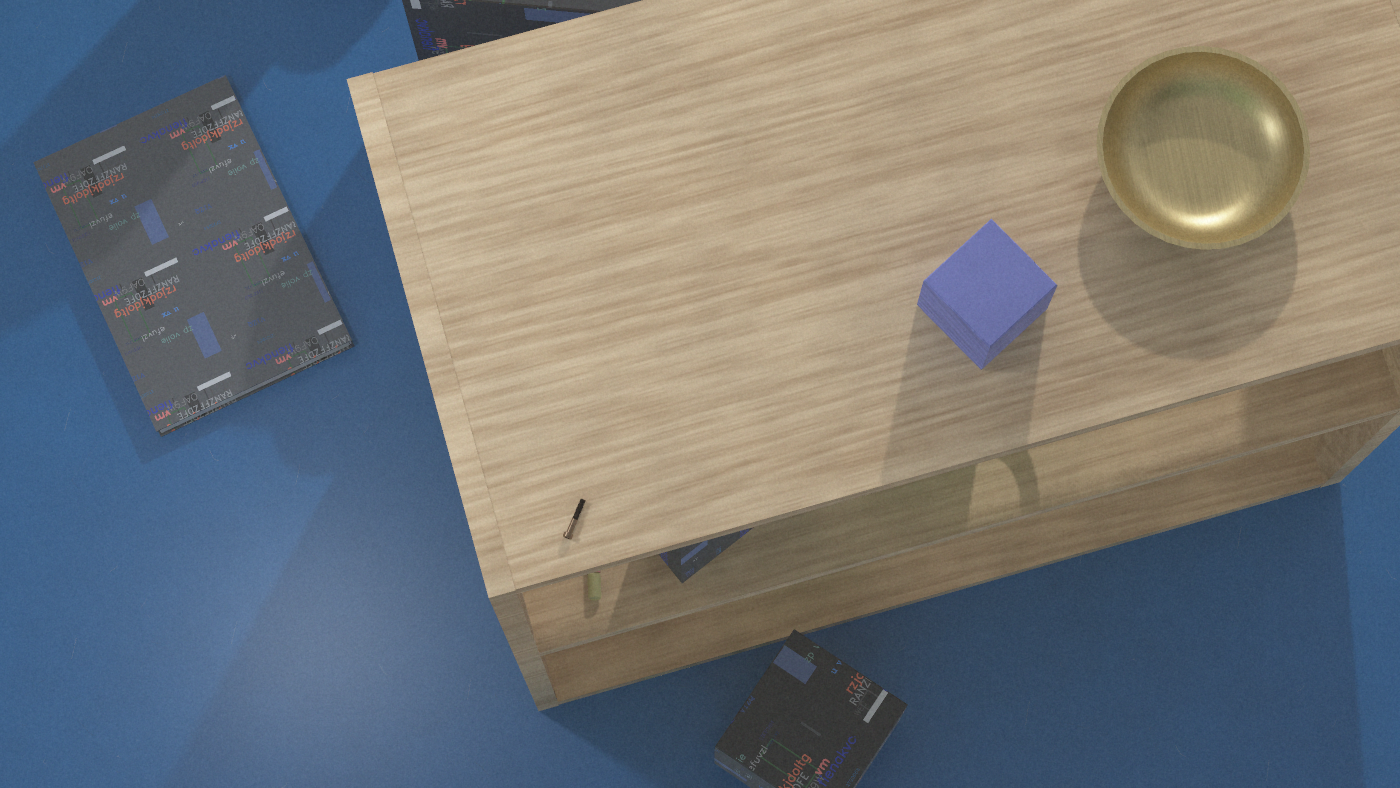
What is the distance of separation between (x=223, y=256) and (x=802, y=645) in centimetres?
45.4

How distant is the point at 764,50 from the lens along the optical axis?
4.783 feet

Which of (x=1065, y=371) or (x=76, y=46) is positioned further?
(x=76, y=46)

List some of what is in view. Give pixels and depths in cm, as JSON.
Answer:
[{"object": "book", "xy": [193, 255], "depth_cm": 186.8}, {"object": "bowl", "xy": [1203, 147], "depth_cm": 144.2}]

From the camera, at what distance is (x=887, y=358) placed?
1422 millimetres

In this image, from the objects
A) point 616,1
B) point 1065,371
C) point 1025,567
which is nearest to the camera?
point 1065,371

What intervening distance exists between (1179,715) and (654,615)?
1.288 ft

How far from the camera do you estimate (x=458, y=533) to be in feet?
6.047

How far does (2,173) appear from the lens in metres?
1.898

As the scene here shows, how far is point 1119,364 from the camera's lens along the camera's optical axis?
4.662ft

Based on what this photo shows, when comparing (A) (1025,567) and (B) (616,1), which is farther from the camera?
(A) (1025,567)

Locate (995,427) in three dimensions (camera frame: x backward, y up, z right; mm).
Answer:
(-1414, -16, 142)

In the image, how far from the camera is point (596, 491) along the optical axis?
1.407m

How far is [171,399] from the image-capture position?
1.846 metres

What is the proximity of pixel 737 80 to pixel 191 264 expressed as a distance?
1.773 feet

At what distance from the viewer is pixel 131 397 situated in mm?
1864

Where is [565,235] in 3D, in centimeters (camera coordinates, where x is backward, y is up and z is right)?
(-143.6, 7.8, -6.6)

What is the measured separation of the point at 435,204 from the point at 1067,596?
57.7 centimetres
